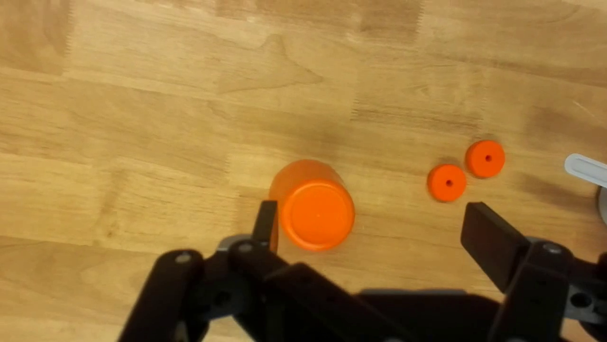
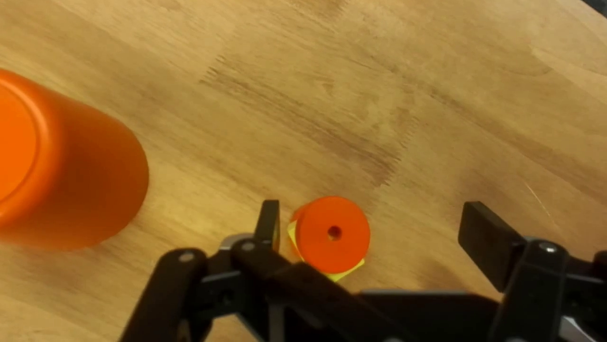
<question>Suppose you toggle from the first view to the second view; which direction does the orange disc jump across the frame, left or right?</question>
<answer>left</answer>
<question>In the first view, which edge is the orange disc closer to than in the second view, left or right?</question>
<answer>right</answer>
